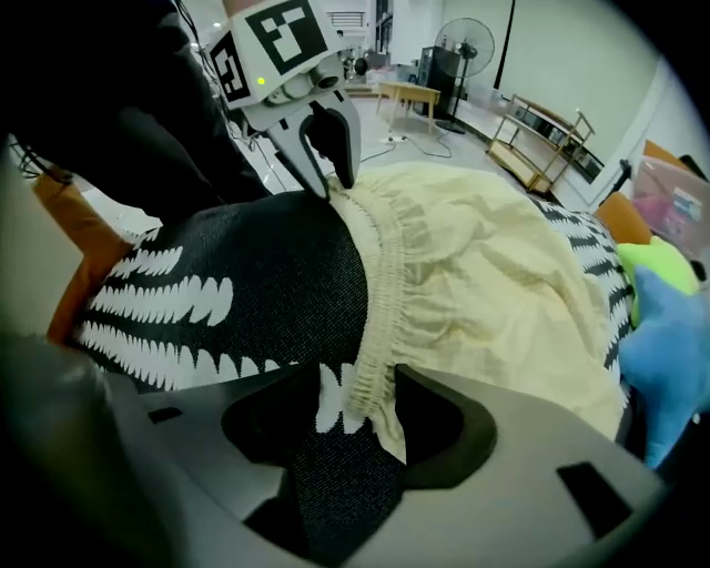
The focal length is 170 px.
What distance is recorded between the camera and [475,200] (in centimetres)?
14.5

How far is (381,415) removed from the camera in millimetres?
91

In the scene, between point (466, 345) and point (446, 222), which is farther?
point (446, 222)

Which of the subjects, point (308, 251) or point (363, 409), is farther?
point (308, 251)

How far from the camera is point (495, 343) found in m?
0.094

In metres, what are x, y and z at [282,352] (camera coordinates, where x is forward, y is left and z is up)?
(0.113, 0.053, -0.051)

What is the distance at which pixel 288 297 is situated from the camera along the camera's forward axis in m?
0.133

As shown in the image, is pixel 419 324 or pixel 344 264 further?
pixel 344 264

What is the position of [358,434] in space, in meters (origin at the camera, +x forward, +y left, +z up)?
(0.085, -0.002, -0.096)

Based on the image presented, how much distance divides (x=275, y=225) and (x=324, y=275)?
90 mm

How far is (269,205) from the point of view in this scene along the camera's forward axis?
19.2 cm

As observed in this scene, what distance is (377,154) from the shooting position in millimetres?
1004

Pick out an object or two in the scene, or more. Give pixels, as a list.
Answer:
- gathered band (371,387)

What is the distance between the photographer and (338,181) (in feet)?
0.639

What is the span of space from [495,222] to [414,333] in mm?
133

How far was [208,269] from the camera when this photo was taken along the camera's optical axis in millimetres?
144

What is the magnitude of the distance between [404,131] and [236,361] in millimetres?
1963

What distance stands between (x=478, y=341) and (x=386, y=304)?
7.1 cm
